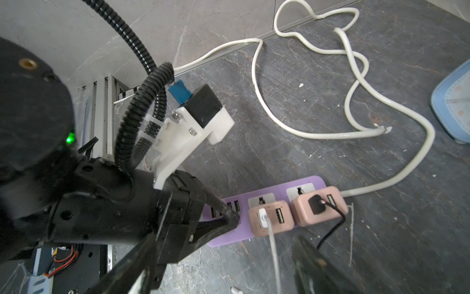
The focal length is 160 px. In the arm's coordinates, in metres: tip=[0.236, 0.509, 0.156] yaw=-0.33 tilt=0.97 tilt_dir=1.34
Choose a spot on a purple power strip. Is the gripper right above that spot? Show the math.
Purple power strip: at (240, 234)
Going straight down, the gripper lands at: (241, 242)
Offset right in the picture ≈ 0.002 m
Offset up in the picture ≈ 0.008 m
Picture right, in the arm's axes = (cos(yaw), sin(yaw)) = (cos(-0.33), sin(-0.33)) = (0.946, -0.324)
Picture up, in the arm's axes = (-sin(yaw), cos(yaw)) = (0.324, 0.946)
Move = offset right × picture right + offset up × picture up = 0.002 × (0.946, -0.324) + 0.008 × (0.324, 0.946) = (0.004, 0.007) m
Goal = tip + move = (0.236, 0.509) + (0.004, 0.007) = (0.240, 0.516) m
Distance to move = √(0.004² + 0.007²) = 0.008 m
Lined up (within 0.02 m)? 0.008 < 0.02, so yes
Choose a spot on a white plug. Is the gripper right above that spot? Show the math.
White plug: at (262, 212)
Going straight down, the gripper lands at: (241, 242)
Offset right in the picture ≈ 0.025 m
Offset up in the picture ≈ 0.023 m
Picture right, in the arm's axes = (cos(yaw), sin(yaw)) = (cos(-0.33), sin(-0.33)) = (0.946, -0.324)
Picture up, in the arm's axes = (-sin(yaw), cos(yaw)) = (0.324, 0.946)
Move = offset right × picture right + offset up × picture up = 0.025 × (0.946, -0.324) + 0.023 × (0.324, 0.946) = (0.031, 0.014) m
Goal = tip + move = (0.236, 0.509) + (0.031, 0.014) = (0.267, 0.523) m
Distance to move = √(0.031² + 0.014²) = 0.034 m
Lined up (within 0.02 m)? 0.034 ≥ 0.02, so no
